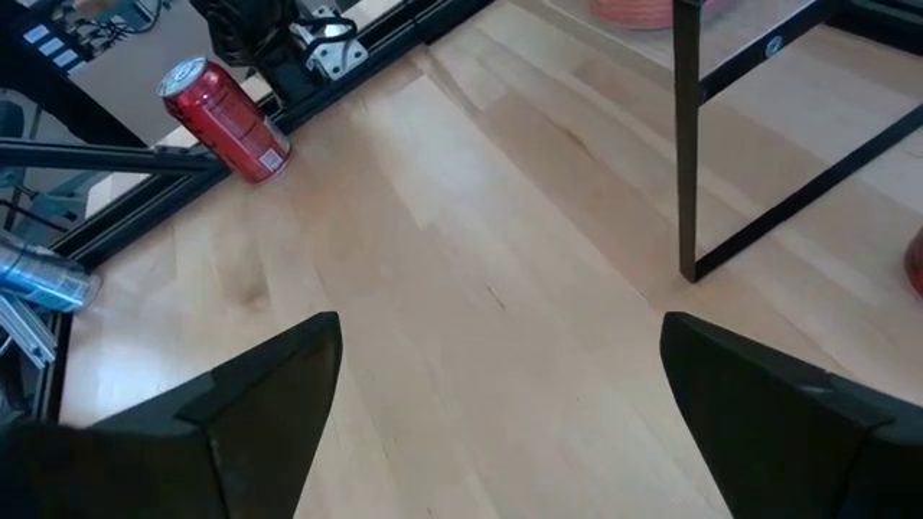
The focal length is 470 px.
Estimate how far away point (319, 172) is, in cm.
48.1
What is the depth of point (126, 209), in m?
0.563
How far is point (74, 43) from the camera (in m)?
1.552
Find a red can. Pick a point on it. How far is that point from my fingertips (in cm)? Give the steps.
Where the fingertips would meet: at (506, 339), depth ≈ 10.9 cm
Red can: at (224, 118), depth ≈ 43.8 cm
Ahead = object depth - fingertip depth = 43.8 - 10.9 = 32.9 cm
Right of the fingertips ≈ -23.3 cm
Down from the fingertips ≈ -15.0 cm
Total distance = √(ahead² + right² + down²) = √(32.9² + (-23.3)² + (-15.0)²) = 43.0 cm
